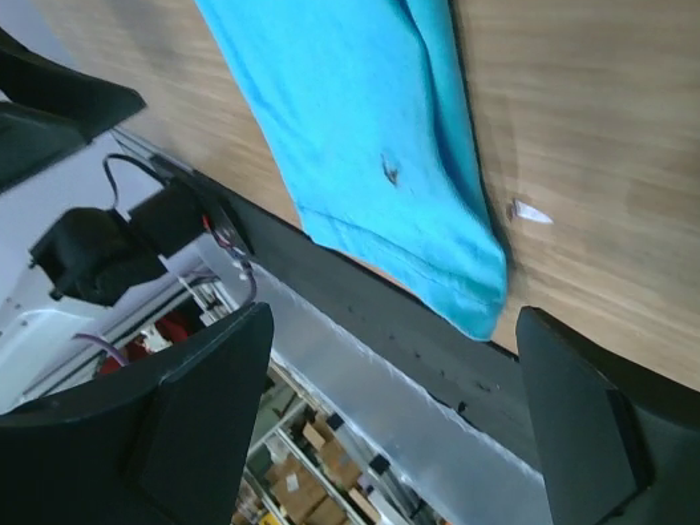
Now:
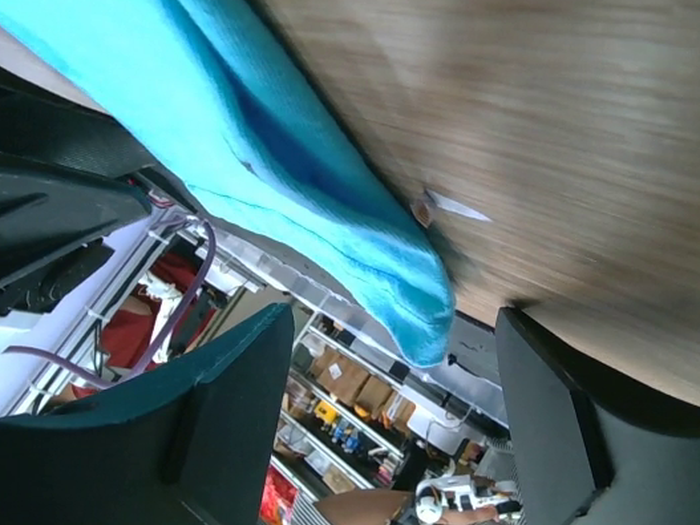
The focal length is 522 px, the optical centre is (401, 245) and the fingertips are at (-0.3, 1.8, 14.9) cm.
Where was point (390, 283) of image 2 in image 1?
[459, 282]
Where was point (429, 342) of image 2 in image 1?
[484, 319]
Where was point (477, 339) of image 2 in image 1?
[495, 377]
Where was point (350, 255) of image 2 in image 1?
[429, 262]
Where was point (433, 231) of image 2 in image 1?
[504, 242]
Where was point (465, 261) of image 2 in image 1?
[519, 270]
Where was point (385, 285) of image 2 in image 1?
[454, 284]
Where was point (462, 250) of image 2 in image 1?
[520, 258]
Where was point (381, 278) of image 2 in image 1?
[452, 279]
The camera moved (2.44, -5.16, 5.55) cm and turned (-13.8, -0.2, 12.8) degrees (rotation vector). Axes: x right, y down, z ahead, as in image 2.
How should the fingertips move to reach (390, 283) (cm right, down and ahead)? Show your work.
In image 1: (459, 282)
Lens distortion: small
Without the rotation = (459, 282) rotated by (13.8, 0.2, -12.8) degrees = (454, 142)
Shift in y = 142 - 283 = -141 px
Pixels from centre = 142 - 245 = -103 px
Depth = (focal length × move down - pixels from centre × move ahead) / shift = (522 × (-5.16) - (-103) × 5.55) / (-141) = (-2693.52 - (-571.65)) / (-141) = -2121.87 / (-141) = 15.0 cm
Right of the camera = (x - centre x) × depth / focal length = (390 - 401) × 15.0 / 522 = -0.3 cm
Down from the camera = (y - centre y) × depth / focal length = (283 - 245) × 15.0 / 522 = 1.1 cm
Offset = (right, down, depth) - fingertips = (-0.3, 1.1, 15.0) - (-0.3, 1.8, 14.9) = (0.0, -0.7, 0.1) cm
Would the fingertips close on that exact spot? maybe
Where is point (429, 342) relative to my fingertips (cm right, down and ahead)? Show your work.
In image 1: (484, 319)
Lens distortion: small
Without the rotation = (484, 319) rotated by (13.8, 0.2, -12.8) degrees = (486, 173)
Shift in y = 173 - 342 = -169 px
Pixels from centre = 173 - 245 = -72 px
Depth = (focal length × move down - pixels from centre × move ahead) / shift = (522 × (-5.16) - (-72) × 5.55) / (-169) = (-2693.52 - (-399.6)) / (-169) = -2293.92 / (-169) = 13.6 cm
Right of the camera = (x - centre x) × depth / focal length = (429 - 401) × 13.6 / 522 = 0.7 cm
Down from the camera = (y - centre y) × depth / focal length = (342 - 245) × 13.6 / 522 = 2.5 cm
Offset = (right, down, depth) - fingertips = (0.7, 2.5, 13.6) - (-0.3, 1.8, 14.9) = (1.0, 0.7, -1.3) cm
Would the fingertips close on that exact spot? yes
